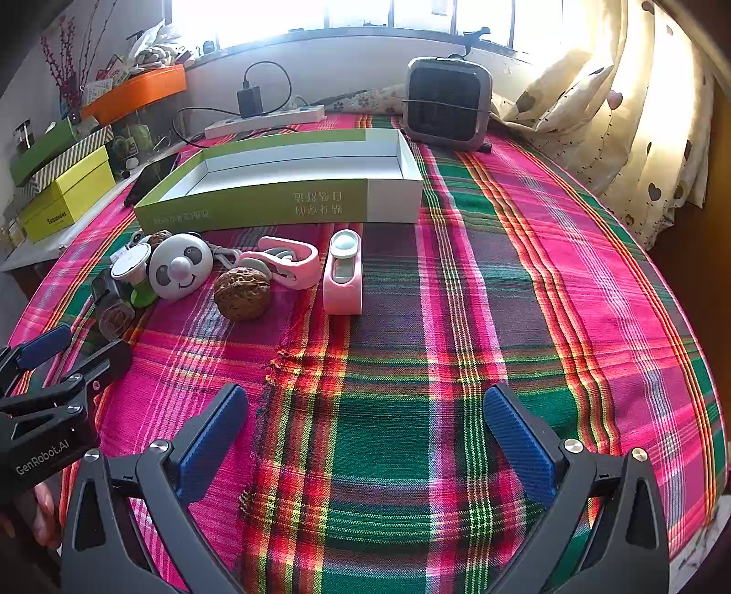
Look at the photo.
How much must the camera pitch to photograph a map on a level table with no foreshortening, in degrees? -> 43
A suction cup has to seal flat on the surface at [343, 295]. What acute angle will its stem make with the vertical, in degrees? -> 67
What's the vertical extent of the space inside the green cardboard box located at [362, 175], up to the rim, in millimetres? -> 34
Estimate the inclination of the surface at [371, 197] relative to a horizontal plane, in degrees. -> 90
